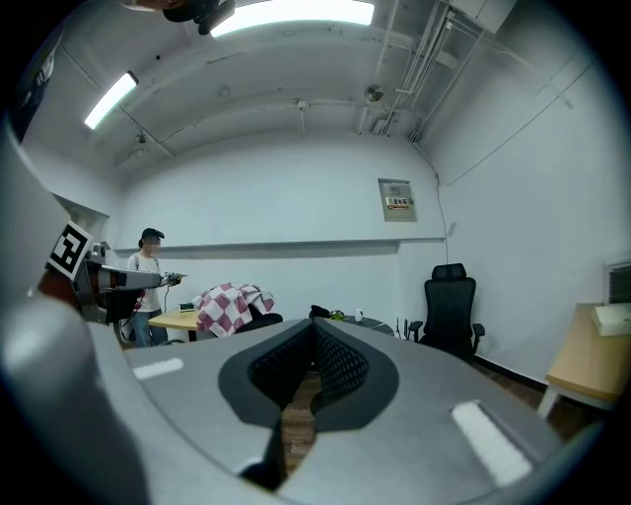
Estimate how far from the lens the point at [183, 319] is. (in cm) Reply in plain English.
Looking through the camera, the point at [183, 319] is about 96.9 centimetres away.
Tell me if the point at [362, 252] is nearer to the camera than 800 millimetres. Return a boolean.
False
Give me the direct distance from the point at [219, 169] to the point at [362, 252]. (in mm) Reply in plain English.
The point at [219, 169] and the point at [362, 252] are 2073 millimetres apart.
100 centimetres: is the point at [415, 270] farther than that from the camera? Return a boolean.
True
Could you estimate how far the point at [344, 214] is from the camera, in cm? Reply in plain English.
The z-distance from the camera to the point at [344, 214] is 151.2 centimetres.
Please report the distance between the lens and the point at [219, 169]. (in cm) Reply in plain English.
The camera is separated from the point at [219, 169] by 160.5 centimetres.
